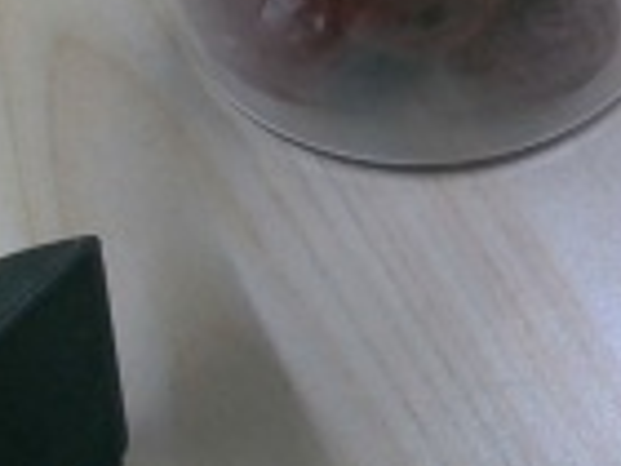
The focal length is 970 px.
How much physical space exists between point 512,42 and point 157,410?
5.2cm

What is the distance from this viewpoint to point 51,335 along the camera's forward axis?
0.077 metres

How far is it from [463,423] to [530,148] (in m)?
0.033

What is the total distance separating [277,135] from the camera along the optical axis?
0.115 meters

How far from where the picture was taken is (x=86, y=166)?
4.62 inches

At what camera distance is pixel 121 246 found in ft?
0.367

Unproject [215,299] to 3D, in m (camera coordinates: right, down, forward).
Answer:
(-0.010, 0.007, 0.107)

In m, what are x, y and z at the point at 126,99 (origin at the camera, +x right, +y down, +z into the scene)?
(-0.021, -0.016, 0.121)

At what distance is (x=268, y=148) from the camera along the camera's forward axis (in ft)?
0.375

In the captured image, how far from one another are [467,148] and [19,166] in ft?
0.169

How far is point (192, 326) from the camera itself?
0.106 metres

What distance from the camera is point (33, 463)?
3.01 inches

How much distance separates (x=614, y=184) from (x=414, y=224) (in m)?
0.023

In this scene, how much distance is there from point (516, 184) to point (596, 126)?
0.040ft

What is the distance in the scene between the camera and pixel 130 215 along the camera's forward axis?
11.3 centimetres

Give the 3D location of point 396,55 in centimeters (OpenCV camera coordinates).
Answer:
(0.9, -1.7, 9.4)

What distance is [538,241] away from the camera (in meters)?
0.103

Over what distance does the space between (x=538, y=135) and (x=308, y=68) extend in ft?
0.089
